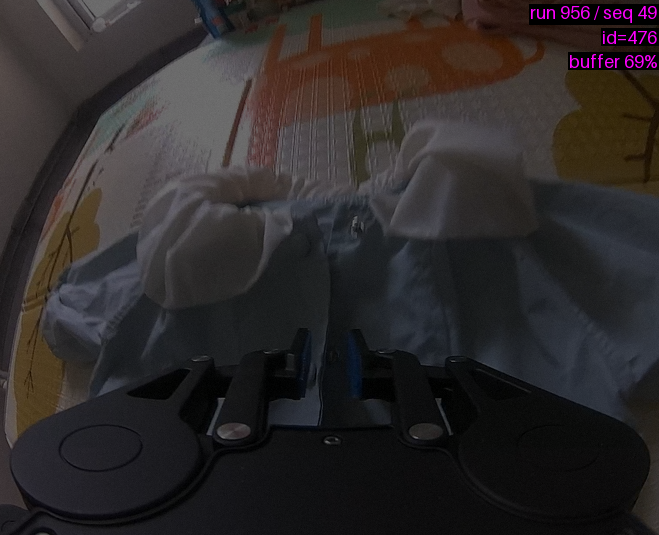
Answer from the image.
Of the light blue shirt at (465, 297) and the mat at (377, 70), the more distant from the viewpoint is the mat.
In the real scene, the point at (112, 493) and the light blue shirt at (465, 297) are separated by 0.146 m, point to point.
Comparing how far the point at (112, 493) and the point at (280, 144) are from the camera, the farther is the point at (280, 144).
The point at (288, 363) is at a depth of 0.089 m.
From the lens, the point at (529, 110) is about 0.224 m away.
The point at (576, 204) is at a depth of 0.145 m.
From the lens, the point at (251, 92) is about 0.361 m away.
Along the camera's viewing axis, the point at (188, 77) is 0.500 m out.
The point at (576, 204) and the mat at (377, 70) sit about 0.256 m from each other.
